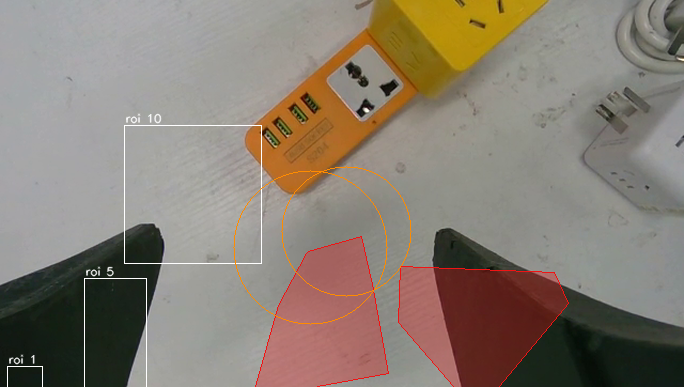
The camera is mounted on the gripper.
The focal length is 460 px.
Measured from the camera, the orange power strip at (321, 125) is 271 mm away.
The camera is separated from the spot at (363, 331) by 306 mm.
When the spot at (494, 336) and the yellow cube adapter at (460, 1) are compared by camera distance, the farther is the yellow cube adapter at (460, 1).
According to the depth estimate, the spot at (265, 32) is 300 mm from the camera.
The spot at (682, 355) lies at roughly 52 mm from the camera.
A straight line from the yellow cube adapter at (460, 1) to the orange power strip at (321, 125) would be 101 mm long.
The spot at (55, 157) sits 298 mm from the camera.
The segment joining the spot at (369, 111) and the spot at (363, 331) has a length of 143 mm.
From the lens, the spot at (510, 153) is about 306 mm away.
